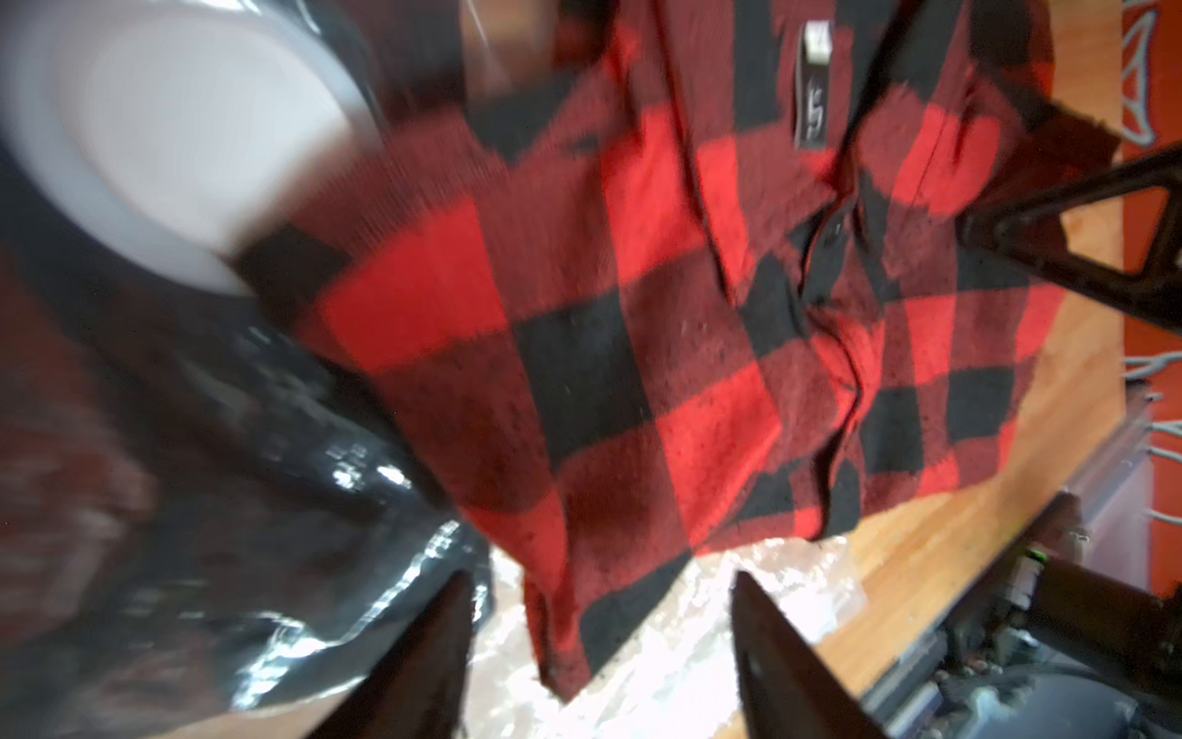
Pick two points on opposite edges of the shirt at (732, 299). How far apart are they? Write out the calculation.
Actual size ≈ 19.5 cm
Edge pixels: (598, 59), (857, 522)
Size in the image = √((857 - 598)² + (522 - 59)²) = 531 px
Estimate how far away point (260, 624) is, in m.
0.103
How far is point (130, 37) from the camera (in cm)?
7.3
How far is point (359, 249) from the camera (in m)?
0.087
